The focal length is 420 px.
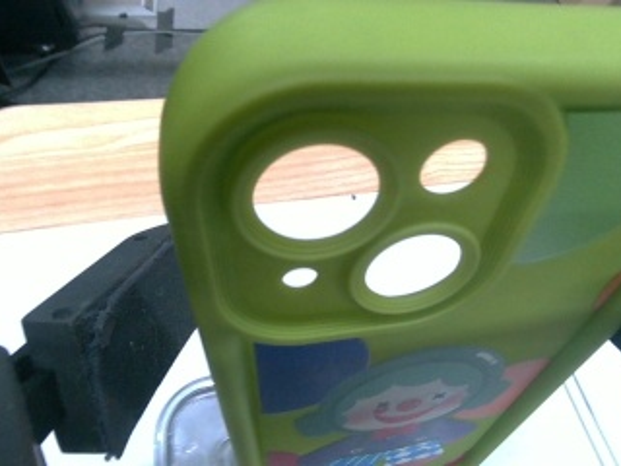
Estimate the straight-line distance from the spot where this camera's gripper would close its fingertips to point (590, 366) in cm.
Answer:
14.3

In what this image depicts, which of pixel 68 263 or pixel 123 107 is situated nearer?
pixel 68 263

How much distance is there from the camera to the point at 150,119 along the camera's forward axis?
24.6cm

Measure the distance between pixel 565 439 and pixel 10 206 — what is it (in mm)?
272

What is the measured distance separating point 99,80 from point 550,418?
1.282 meters

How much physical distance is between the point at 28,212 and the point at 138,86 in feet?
3.514

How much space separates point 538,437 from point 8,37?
1.419 metres

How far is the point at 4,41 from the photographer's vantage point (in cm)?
114.0

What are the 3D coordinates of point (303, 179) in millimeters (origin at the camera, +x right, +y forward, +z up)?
(-3, 238, 30)

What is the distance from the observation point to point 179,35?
1283mm

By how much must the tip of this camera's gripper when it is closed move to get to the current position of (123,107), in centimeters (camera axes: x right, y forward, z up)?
(-12.6, 13.9, 7.3)

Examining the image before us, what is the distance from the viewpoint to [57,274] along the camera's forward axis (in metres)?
0.194

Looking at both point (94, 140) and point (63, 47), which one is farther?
point (63, 47)

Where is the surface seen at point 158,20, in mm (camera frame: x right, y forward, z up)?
(-457, 1312, 643)

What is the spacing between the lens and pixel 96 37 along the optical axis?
124.7 cm

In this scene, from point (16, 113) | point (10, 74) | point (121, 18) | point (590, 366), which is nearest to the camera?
point (590, 366)

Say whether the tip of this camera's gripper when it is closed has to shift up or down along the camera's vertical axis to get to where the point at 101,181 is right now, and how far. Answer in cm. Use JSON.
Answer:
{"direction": "up", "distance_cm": 2.8}

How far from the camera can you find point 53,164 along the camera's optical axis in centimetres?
22.7

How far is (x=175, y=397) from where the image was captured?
165 millimetres

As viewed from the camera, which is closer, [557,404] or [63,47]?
[557,404]

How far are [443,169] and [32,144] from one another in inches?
8.80

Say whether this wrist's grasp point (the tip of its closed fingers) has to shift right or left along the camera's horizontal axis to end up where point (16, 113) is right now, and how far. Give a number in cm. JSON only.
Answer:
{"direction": "left", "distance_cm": 17.9}

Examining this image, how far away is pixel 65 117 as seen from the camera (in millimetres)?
243

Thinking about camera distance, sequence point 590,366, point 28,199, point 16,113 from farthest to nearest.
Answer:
point 16,113 → point 28,199 → point 590,366

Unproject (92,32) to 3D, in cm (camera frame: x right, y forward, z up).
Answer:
(-62.1, 125.9, 57.6)

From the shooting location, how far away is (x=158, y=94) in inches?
45.29
